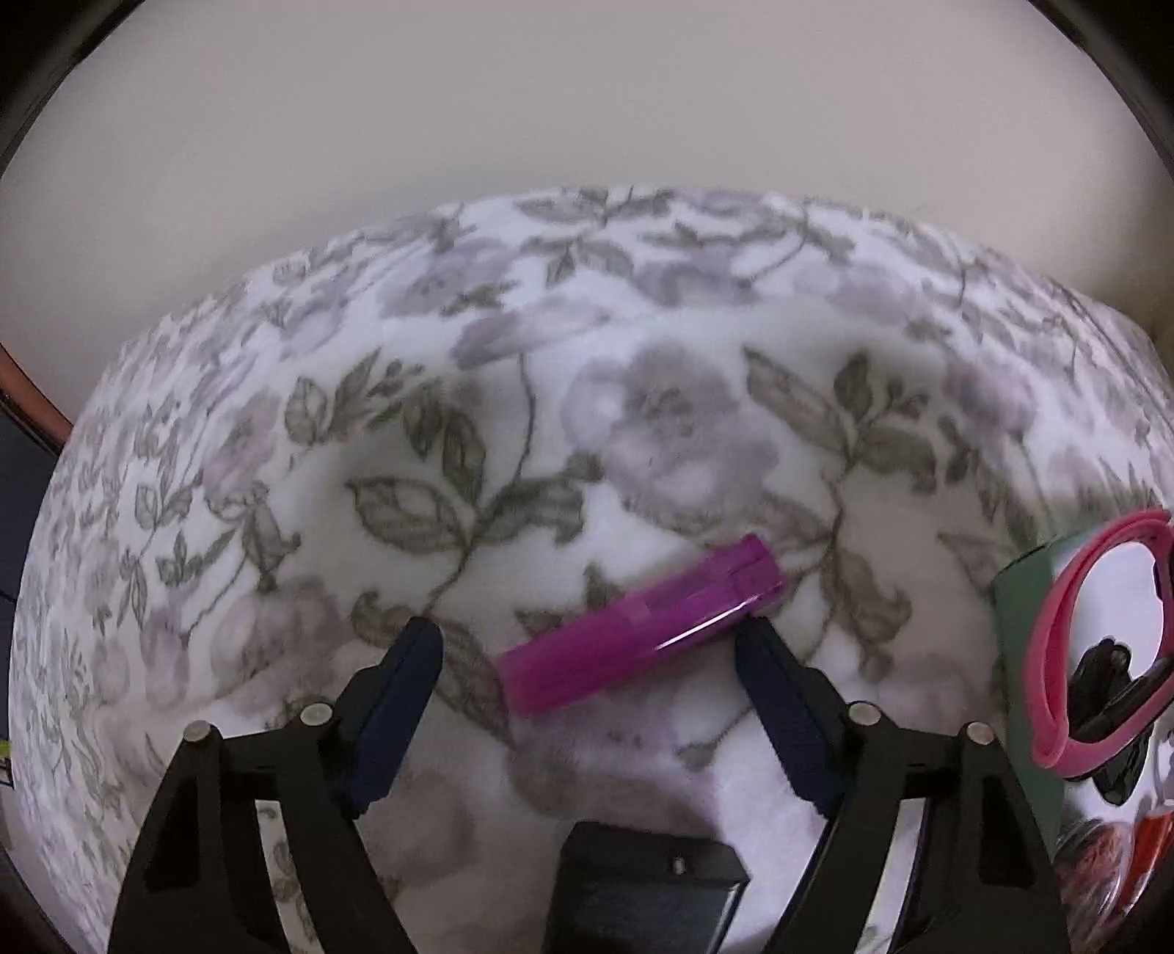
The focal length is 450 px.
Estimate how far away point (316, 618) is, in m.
0.14
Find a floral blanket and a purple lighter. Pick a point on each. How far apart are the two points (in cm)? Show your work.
Floral blanket: at (495, 415), depth ≈ 16.0 cm
Purple lighter: at (613, 643), depth ≈ 10.6 cm
Difference across the image ≈ 7.7 cm
Depth difference = 16.0 - 10.6 = 5.4 cm
Straight-line distance = √(difference across the image² + depth difference²) = √(7.7² + 5.4²) = 9.4 cm
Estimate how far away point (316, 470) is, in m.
0.16
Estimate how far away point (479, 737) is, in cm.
11.4
